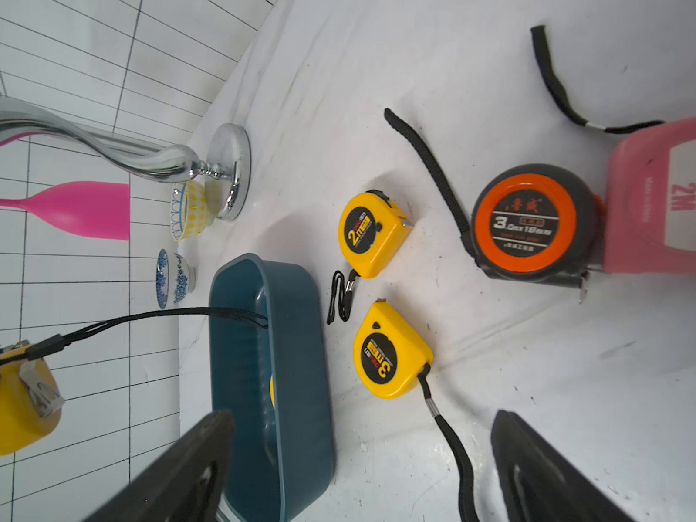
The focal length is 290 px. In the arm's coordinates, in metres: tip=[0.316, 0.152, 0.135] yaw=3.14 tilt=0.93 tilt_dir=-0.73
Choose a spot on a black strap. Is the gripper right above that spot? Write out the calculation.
Black strap: pixel (540, 39)
Where the gripper would land: (503, 364)
Offset right in the image: about 0.032 m
Offset up in the image: about 0.175 m
Image right, in the arm's axes = (cos(yaw), sin(yaw)) = (cos(3.14), sin(3.14)) = (-1.000, 0.002)
Image up, in the arm's axes = (-sin(yaw), cos(yaw)) = (-0.002, -1.000)
Move = offset right * image right + offset up * image up = 0.032 * (-1.000, 0.002) + 0.175 * (-0.002, -1.000) = (-0.032, -0.175) m
Target = tip + move = (0.316, 0.152) + (-0.032, -0.175) = (0.284, -0.023) m
Length of the move = sqrt((-0.032)^2 + (-0.175)^2) = 0.178 m
Lined up (within 0.02 m)? 0.178 >= 0.02, so no
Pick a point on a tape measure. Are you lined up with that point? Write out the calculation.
Tape measure: pixel (374, 226)
Where the gripper would land: (503, 364)
Offset right in the image: about -0.080 m
Offset up in the image: about 0.088 m
Image right, in the arm's axes = (cos(yaw), sin(yaw)) = (cos(3.14), sin(3.14)) = (-1.000, 0.002)
Image up, in the arm's axes = (-sin(yaw), cos(yaw)) = (-0.002, -1.000)
Move = offset right * image right + offset up * image up = -0.080 * (-1.000, 0.002) + 0.088 * (-0.002, -1.000) = (0.080, -0.088) m
Target = tip + move = (0.316, 0.152) + (0.080, -0.088) = (0.396, 0.064) m
Length of the move = sqrt(0.080^2 + (-0.088)^2) = 0.119 m
Lined up (within 0.02 m)? 0.119 >= 0.02, so no
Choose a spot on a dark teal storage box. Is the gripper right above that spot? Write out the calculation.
Dark teal storage box: pixel (282, 455)
Where the gripper would land: (503, 364)
Offset right in the image: about -0.154 m
Offset up in the image: about -0.083 m
Image right, in the arm's axes = (cos(yaw), sin(yaw)) = (cos(3.14), sin(3.14)) = (-1.000, 0.002)
Image up, in the arm's axes = (-sin(yaw), cos(yaw)) = (-0.002, -1.000)
Move = offset right * image right + offset up * image up = -0.154 * (-1.000, 0.002) + (-0.083) * (-0.002, -1.000) = (0.154, 0.083) m
Target = tip + move = (0.316, 0.152) + (0.154, 0.083) = (0.470, 0.235) m
Length of the move = sqrt(0.154^2 + 0.083^2) = 0.175 m
Lined up (within 0.02 m)? 0.175 >= 0.02, so no
